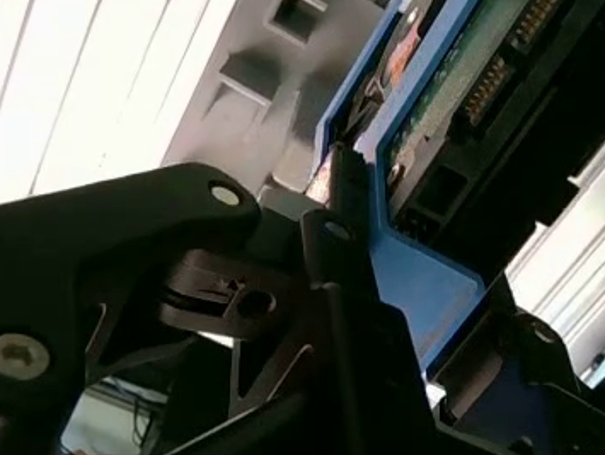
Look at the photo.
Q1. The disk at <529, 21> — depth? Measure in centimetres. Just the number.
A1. 12.0

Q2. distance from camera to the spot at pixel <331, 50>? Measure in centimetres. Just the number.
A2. 45.8

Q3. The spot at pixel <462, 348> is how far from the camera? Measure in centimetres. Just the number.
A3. 13.3

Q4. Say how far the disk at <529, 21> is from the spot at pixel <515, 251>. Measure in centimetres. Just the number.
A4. 4.5

